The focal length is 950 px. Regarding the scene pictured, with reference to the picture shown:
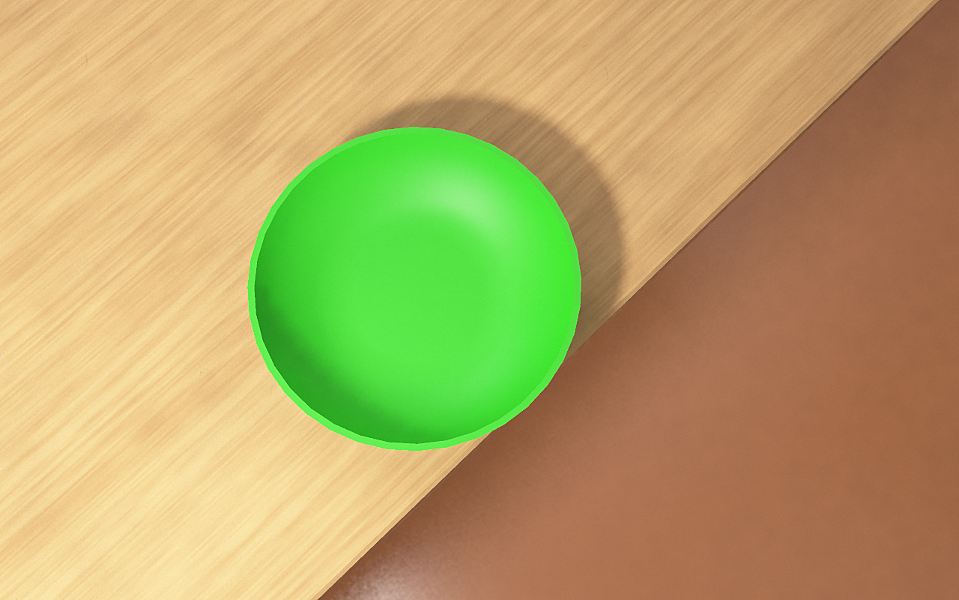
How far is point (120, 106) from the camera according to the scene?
1.539 feet

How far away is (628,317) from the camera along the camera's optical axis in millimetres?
1299

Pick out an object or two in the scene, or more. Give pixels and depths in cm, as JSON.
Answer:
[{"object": "bowl", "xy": [414, 289], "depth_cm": 44.5}]

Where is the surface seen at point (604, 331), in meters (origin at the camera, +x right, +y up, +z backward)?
(0.169, -0.042, -1.294)

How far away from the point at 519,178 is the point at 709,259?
93.6 centimetres

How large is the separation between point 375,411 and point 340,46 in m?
0.187

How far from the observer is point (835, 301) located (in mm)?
1307

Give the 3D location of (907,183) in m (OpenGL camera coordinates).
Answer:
(0.605, 0.165, -1.347)

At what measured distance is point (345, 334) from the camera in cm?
44.0

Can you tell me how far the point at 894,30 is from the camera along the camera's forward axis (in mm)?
483

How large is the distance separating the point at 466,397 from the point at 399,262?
72mm

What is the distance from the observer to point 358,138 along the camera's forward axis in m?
0.433

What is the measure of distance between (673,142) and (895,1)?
14.1 centimetres

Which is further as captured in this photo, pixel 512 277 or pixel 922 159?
pixel 922 159

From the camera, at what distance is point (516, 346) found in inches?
17.04

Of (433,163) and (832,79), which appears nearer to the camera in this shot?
(433,163)

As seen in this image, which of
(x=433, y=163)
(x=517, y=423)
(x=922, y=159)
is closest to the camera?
(x=433, y=163)

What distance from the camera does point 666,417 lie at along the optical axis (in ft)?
4.160
